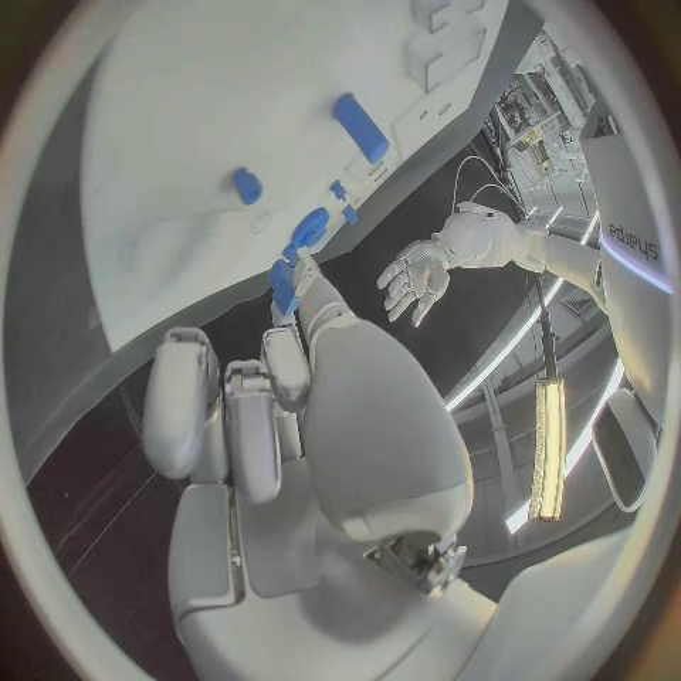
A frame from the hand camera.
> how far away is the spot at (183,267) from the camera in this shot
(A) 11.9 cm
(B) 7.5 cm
(A)
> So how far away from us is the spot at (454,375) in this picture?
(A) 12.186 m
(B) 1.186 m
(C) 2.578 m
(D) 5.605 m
(B)
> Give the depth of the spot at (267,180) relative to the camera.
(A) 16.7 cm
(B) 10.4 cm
(B)
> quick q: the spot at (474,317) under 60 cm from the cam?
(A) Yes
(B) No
(B)
